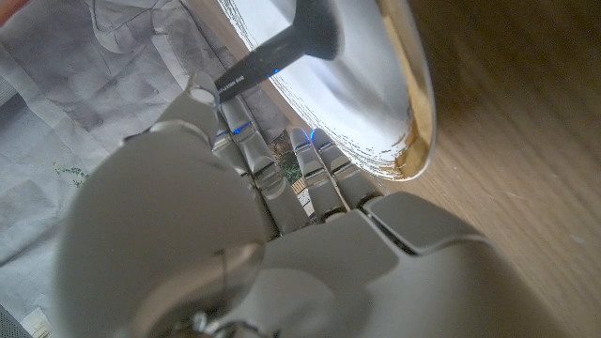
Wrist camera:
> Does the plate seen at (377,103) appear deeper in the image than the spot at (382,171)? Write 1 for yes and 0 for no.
0
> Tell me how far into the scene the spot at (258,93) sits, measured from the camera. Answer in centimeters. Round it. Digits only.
54
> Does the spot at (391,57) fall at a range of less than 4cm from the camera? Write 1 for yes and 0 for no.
0
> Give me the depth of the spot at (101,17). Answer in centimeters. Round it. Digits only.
51
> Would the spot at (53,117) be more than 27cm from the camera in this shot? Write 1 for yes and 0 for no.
1
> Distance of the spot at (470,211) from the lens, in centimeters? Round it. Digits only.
16
